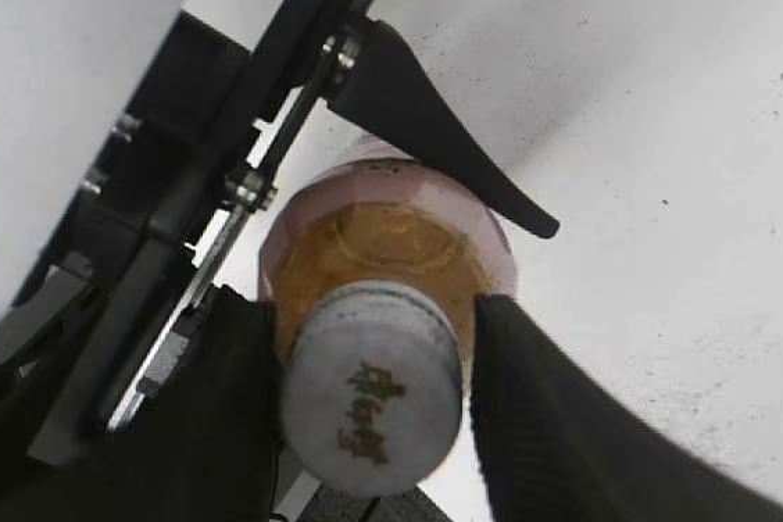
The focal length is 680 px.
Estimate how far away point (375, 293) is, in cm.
11.2
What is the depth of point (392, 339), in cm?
10.4
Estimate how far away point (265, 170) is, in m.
0.148
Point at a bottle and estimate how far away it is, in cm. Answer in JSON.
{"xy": [378, 257], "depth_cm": 13.7}
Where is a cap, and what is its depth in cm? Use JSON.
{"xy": [372, 399], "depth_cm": 10.5}
